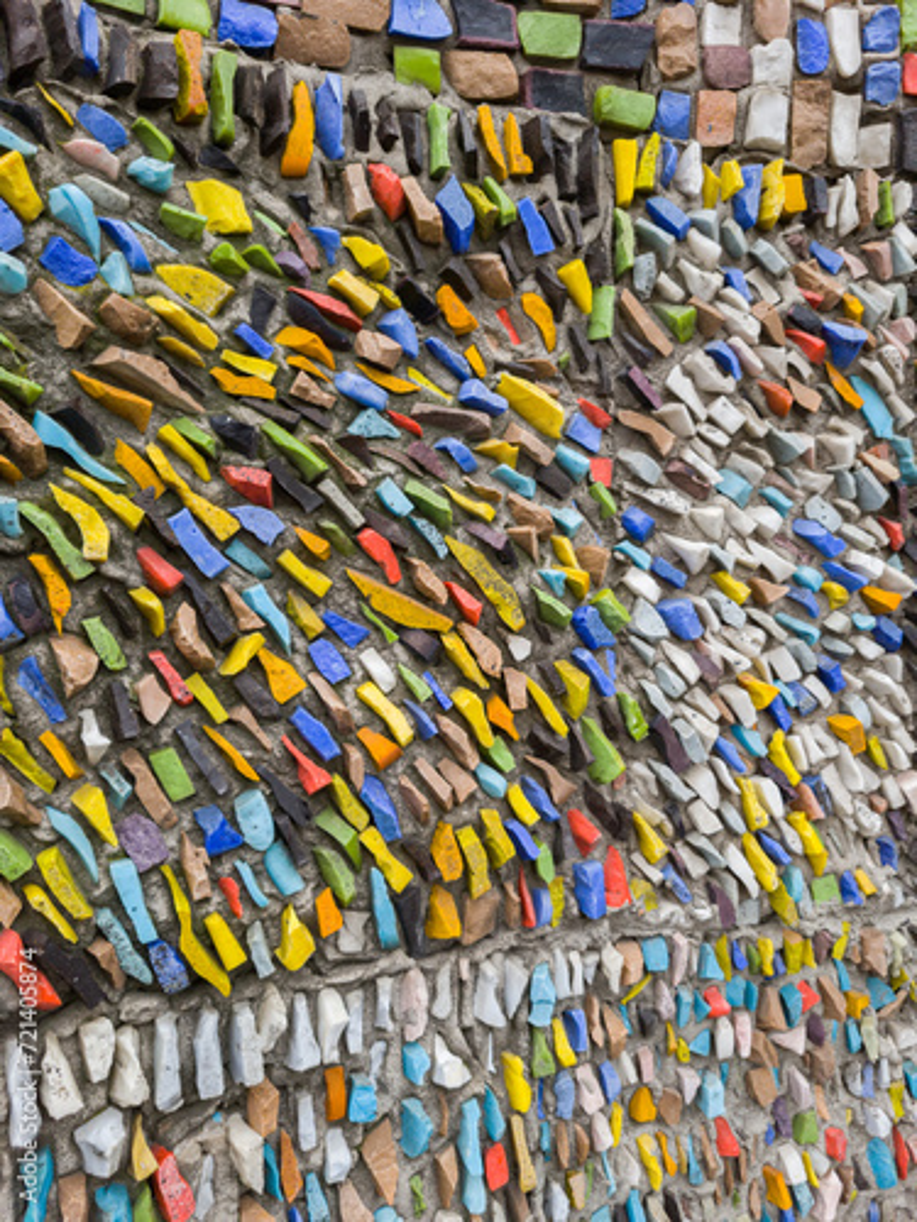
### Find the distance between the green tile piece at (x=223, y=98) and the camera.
801mm

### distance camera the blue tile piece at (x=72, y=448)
724mm

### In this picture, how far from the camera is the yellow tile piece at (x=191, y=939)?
719mm

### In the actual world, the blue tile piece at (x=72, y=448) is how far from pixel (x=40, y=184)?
122mm

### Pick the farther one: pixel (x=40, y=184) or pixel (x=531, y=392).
pixel (x=531, y=392)

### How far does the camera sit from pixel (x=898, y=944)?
1002mm

